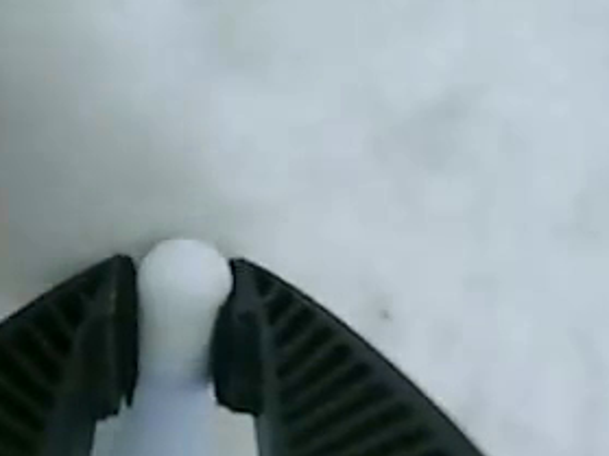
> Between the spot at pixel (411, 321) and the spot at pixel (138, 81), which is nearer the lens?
the spot at pixel (138, 81)
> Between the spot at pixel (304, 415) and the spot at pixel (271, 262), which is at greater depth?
the spot at pixel (271, 262)
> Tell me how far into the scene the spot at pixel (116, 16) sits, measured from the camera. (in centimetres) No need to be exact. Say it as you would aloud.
eleven centimetres
